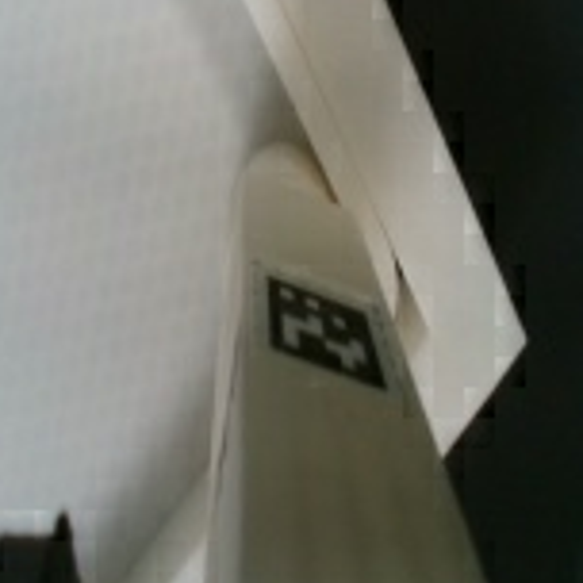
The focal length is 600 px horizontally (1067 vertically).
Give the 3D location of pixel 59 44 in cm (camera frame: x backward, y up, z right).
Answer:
(-17.3, 4.0, -6.7)

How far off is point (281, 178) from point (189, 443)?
0.064m

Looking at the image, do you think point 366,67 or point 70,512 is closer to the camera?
point 366,67

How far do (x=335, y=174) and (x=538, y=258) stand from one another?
79mm

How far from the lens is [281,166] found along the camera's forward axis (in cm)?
17.2

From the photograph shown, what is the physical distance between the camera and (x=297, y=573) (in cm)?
6.2

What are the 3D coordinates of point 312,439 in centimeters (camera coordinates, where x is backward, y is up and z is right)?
(-8.0, -1.1, 0.3)

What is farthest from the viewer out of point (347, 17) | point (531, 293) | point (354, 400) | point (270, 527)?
point (531, 293)

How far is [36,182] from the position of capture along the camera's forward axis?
0.588 feet

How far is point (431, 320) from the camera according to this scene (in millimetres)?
168

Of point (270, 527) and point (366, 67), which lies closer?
point (270, 527)

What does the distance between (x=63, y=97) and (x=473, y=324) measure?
12.3 centimetres

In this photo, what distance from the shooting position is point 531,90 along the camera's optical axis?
186 mm

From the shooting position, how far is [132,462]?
198 mm

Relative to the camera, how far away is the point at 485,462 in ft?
0.684

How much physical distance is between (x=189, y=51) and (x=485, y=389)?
0.101 metres

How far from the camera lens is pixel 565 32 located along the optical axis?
184 millimetres

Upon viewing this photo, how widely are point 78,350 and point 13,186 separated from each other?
0.111 feet

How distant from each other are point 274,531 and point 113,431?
0.465 ft

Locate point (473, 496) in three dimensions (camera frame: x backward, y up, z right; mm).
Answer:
(-210, -40, 63)

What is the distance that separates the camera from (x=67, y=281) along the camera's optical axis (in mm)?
185

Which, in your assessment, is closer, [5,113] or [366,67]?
[366,67]

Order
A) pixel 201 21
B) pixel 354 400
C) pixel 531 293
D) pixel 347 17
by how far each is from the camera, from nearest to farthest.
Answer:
pixel 354 400
pixel 347 17
pixel 201 21
pixel 531 293
